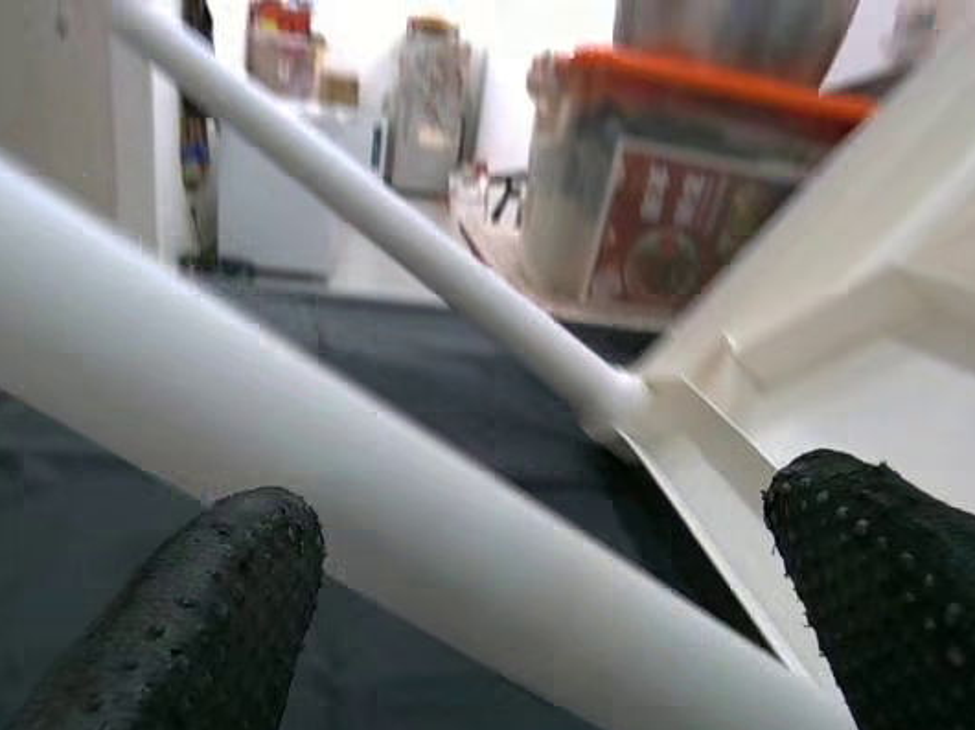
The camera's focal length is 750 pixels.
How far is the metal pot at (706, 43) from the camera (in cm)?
92.1
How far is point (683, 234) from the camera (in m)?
0.884
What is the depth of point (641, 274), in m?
0.901
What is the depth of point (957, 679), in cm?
6.6
